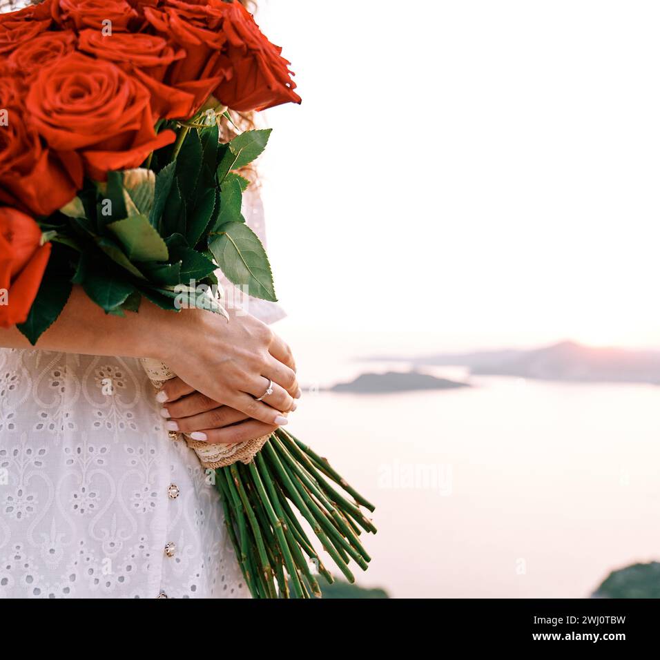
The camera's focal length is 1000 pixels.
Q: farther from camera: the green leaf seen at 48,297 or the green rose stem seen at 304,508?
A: green rose stem
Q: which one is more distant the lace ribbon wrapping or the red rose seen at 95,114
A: lace ribbon wrapping
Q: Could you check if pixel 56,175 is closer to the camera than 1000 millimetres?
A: yes
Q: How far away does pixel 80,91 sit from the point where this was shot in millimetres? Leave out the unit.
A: 682
